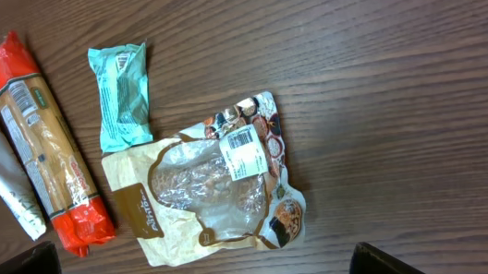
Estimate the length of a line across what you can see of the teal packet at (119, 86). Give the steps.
Actual span: about 11.3 cm
Endpoints: (116, 47), (126, 147)
Span in pixels = sqrt((126 - 116)^2 + (147 - 47)^2) = 100 px
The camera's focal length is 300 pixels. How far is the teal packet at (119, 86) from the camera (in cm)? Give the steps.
Depth = focal length * actual span / span in pixels = 300 * 11.3 / 100 = 33.9 cm
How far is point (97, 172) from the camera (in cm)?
40.8
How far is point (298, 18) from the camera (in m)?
0.288
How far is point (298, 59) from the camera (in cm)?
29.4
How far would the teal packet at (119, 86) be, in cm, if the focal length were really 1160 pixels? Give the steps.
Depth = focal length * actual span / span in pixels = 1160 * 11.3 / 100 = 131.1 cm
